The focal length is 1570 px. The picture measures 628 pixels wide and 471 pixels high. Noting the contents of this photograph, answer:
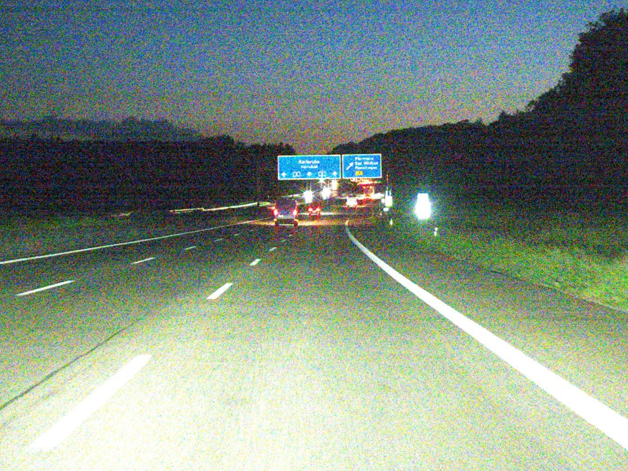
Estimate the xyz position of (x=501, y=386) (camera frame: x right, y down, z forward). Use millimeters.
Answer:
(1747, 1398, 14640)

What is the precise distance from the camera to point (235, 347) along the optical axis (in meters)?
18.5

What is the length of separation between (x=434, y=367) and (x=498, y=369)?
66cm

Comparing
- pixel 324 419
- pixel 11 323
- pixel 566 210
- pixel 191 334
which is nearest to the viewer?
pixel 324 419

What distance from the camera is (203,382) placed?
14574 mm

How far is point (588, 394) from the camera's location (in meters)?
14.0

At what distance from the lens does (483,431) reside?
11.4 metres

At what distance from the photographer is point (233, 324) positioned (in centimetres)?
2236

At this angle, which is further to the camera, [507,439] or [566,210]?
[566,210]

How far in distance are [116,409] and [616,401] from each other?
4.35m

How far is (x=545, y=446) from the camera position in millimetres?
10807

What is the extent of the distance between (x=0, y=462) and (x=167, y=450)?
1.15 metres

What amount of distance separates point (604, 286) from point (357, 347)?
12.8m

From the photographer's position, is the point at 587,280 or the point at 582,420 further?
the point at 587,280

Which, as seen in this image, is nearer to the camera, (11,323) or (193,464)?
(193,464)

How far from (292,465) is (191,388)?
14.0ft

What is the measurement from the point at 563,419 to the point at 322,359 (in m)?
5.16

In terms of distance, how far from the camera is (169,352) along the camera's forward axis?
1769cm

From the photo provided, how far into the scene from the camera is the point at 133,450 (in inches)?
407

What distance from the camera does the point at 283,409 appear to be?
12.6m

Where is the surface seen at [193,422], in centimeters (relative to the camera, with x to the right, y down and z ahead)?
(-90, 138, 1169)

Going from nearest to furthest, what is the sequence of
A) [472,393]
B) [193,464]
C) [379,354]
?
[193,464] < [472,393] < [379,354]

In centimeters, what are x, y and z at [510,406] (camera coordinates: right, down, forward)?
(165, 142, 1320)
